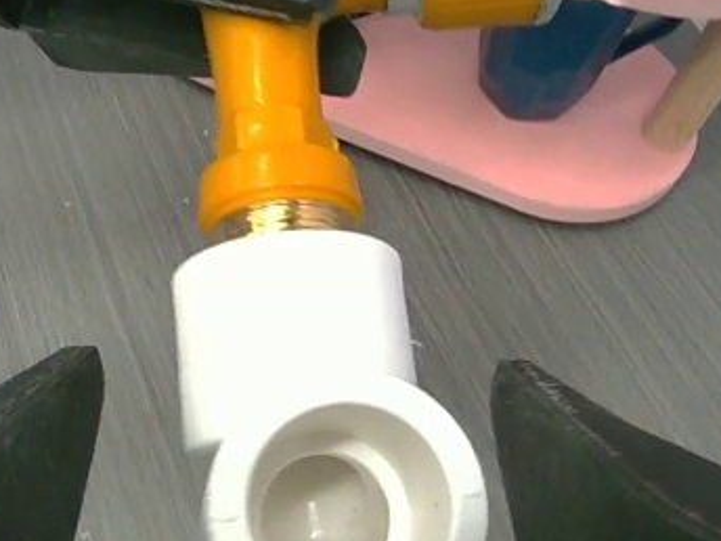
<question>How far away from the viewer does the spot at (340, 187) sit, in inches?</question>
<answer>5.3 inches.</answer>
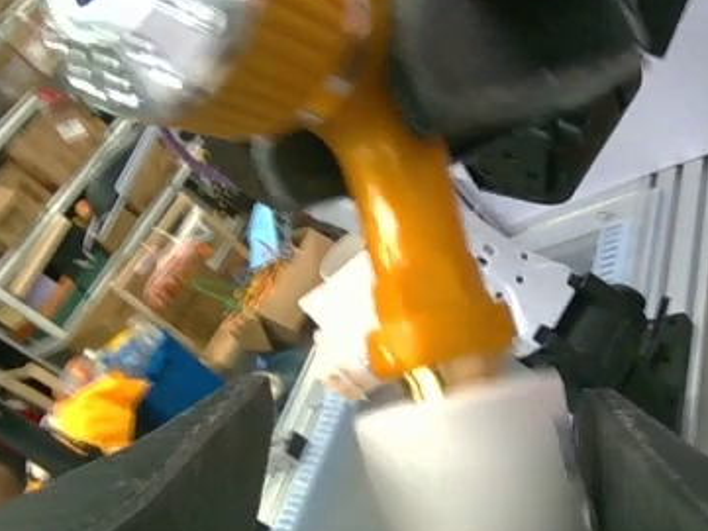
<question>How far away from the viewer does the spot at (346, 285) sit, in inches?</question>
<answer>34.9 inches.</answer>
